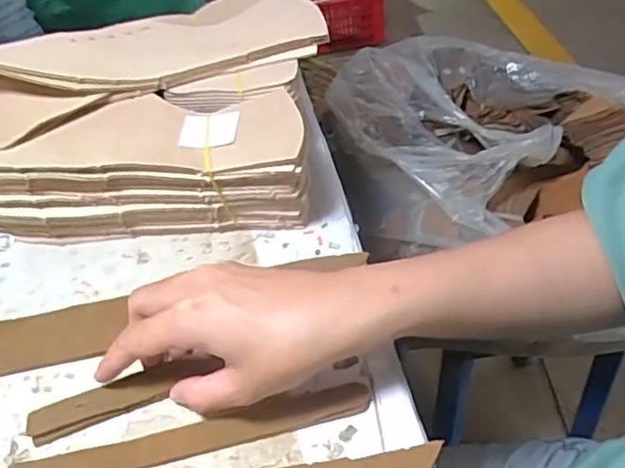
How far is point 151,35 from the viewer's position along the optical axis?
0.452 meters

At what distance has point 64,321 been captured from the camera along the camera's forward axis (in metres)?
0.393

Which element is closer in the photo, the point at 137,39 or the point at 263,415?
the point at 263,415

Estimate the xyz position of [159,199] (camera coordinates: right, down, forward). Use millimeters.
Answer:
(-99, -22, 404)

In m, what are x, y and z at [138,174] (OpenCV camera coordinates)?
(-0.107, -0.037, 0.385)

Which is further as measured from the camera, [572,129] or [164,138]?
[572,129]

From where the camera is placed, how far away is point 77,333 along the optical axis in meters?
0.386

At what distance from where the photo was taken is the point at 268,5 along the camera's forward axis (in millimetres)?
460

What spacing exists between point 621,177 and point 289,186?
0.189 meters

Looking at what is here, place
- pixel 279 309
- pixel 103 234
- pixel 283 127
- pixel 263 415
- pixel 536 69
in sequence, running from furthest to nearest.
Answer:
pixel 536 69 > pixel 103 234 > pixel 283 127 > pixel 263 415 > pixel 279 309

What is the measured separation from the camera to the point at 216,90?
1.389 feet

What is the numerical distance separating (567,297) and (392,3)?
1949 mm

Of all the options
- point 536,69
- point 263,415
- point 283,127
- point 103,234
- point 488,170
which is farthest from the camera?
point 536,69

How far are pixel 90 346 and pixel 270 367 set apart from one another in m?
0.139

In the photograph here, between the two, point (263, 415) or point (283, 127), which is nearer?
point (263, 415)

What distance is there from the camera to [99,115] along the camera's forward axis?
407 mm

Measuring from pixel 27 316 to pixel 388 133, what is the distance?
40.7cm

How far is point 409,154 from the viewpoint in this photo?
637 mm

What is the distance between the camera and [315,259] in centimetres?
40.8

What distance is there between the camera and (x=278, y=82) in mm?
423

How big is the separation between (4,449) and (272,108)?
0.249 metres

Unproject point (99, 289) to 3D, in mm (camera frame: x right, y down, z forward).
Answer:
(-140, 36, 413)

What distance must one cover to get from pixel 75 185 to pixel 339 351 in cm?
20.6
